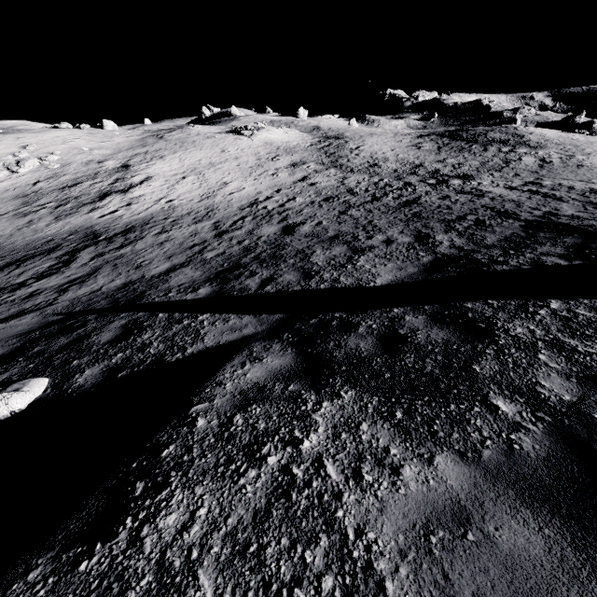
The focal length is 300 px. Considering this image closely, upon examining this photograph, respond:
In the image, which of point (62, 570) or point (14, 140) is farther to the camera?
point (14, 140)

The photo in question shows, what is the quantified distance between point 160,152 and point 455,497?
35967 millimetres

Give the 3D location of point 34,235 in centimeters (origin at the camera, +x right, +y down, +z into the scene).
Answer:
(-1413, -336, 1595)

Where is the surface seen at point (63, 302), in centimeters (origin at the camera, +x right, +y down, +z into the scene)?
(-683, 12, 870)

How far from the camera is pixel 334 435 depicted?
250 centimetres

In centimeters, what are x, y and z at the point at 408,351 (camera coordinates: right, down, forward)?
(136, 65, 370)

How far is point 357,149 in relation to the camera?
32.2 meters

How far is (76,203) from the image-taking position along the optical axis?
19.8 meters

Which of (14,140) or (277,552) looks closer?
(277,552)

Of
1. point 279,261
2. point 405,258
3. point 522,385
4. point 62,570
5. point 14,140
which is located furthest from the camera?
point 14,140

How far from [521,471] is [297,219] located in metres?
12.8

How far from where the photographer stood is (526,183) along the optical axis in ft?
52.9

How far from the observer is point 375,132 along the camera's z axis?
44875mm

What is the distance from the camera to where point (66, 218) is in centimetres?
1767

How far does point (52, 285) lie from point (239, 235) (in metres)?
6.78

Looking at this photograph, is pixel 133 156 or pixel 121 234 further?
pixel 133 156

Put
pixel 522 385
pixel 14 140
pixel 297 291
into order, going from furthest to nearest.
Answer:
pixel 14 140 > pixel 297 291 > pixel 522 385

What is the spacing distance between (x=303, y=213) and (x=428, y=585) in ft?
47.1

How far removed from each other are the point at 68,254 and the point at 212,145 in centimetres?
2423

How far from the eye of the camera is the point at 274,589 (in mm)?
1466

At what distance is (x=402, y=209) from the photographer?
13.1 meters

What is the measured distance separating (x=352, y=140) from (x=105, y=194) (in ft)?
97.0

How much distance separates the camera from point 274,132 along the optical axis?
4031 cm
